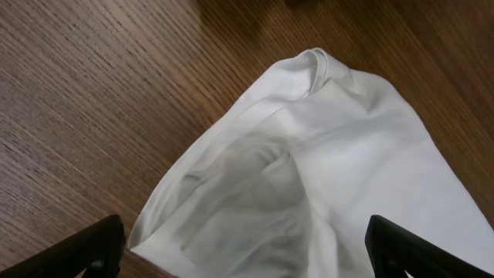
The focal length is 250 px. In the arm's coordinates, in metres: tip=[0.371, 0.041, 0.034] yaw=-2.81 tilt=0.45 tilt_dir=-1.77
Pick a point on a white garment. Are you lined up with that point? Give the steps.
White garment: at (249, 215)
Where the gripper would land: (226, 195)
Error right in the picture ≈ 0.014 m
Error up in the picture ≈ -0.012 m
Picture right, in the arm's axes = (cos(yaw), sin(yaw)) = (cos(-2.81), sin(-2.81)) = (-0.946, -0.326)
Picture up, in the arm's axes = (-sin(yaw), cos(yaw)) = (0.326, -0.946)
Move = error right × picture right + error up × picture up = 0.014 × (-0.946, -0.326) + (-0.012) × (0.326, -0.946) = (-0.017, 0.007) m
New position = tip + move = (0.371, 0.041) + (-0.017, 0.007) = (0.354, 0.048) m
Distance to move = √((-0.017)² + 0.007²) = 0.018 m
Lined up (within 0.02 m)? 0.018 < 0.02, so yes
